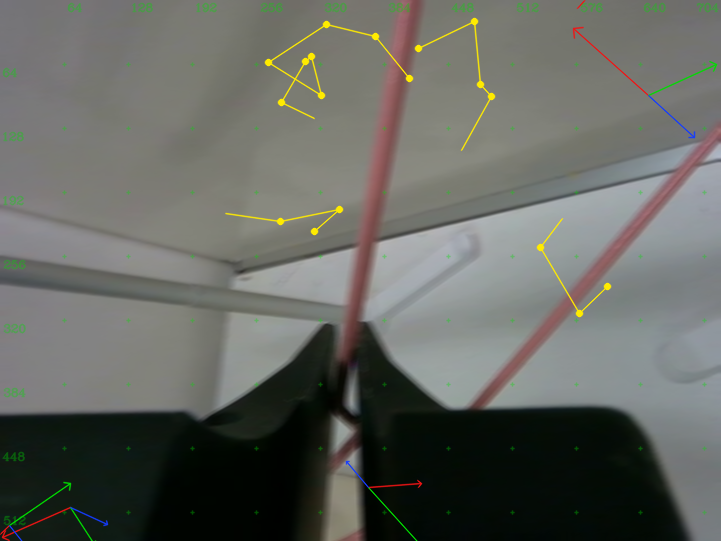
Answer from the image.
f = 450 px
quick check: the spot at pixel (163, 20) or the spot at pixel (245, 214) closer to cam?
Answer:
the spot at pixel (163, 20)
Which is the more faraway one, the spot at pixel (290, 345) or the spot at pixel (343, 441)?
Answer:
the spot at pixel (290, 345)
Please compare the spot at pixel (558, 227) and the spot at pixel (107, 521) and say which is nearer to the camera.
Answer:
the spot at pixel (107, 521)
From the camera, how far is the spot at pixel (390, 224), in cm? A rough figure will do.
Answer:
62 cm
